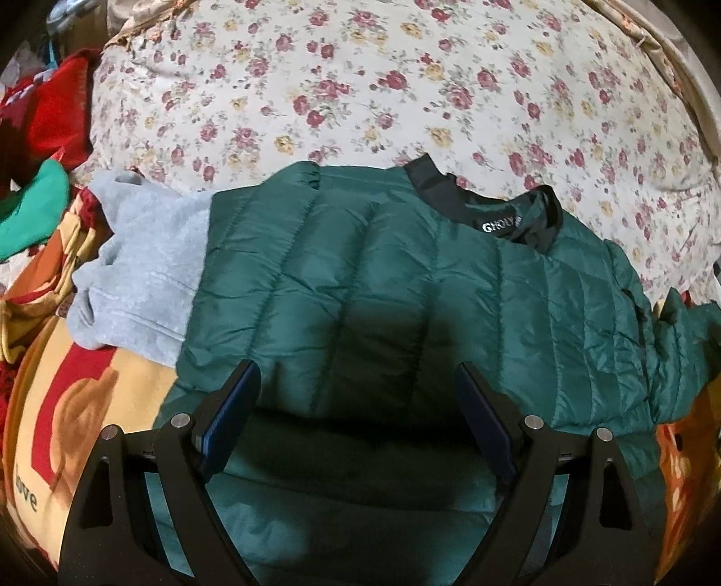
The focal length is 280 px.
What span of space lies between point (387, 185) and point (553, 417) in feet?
0.725

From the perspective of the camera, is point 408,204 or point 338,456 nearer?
point 338,456

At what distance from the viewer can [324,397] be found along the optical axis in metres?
0.146

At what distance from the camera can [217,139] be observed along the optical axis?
0.281 meters

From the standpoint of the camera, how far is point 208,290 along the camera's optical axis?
16.4cm

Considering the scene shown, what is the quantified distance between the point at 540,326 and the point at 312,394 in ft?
0.506

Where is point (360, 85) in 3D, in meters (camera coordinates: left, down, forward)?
(-0.004, -0.234, 0.246)

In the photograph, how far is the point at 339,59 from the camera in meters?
0.236

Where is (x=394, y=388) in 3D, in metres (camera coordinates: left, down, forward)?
(-0.020, 0.050, 0.144)

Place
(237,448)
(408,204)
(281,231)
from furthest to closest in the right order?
(408,204), (281,231), (237,448)

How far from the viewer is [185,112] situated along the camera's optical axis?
0.910ft

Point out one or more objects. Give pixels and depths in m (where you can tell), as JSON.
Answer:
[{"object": "grey garment", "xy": [144, 262]}, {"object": "dark green quilted puffer jacket", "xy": [383, 271], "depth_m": 0.174}, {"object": "floral quilt", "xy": [361, 90], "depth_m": 0.249}]

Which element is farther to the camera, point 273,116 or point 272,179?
point 273,116

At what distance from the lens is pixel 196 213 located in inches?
9.97

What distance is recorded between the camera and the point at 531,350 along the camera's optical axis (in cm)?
15.0

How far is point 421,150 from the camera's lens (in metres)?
0.264

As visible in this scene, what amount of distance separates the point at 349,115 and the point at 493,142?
6.42 inches
